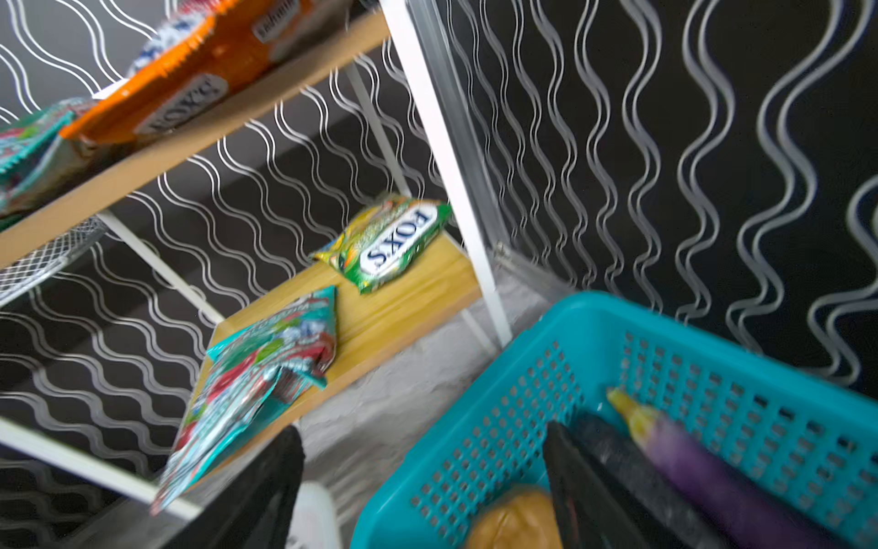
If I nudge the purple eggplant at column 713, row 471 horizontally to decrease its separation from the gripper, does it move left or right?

left

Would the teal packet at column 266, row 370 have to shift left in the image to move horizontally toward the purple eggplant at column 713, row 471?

no

